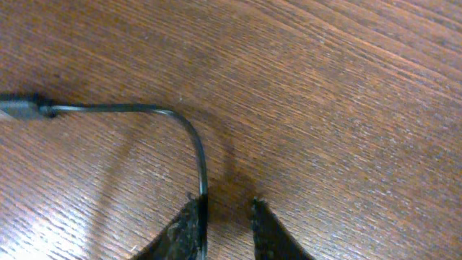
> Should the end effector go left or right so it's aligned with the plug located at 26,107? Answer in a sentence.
Relative to the end effector, the plug located at 26,107 falls on the left.
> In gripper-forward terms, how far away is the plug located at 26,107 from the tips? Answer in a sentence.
Moving straight along its axis, the tool tip reaches the level of the plug located at 26,107 after 0.022 m.
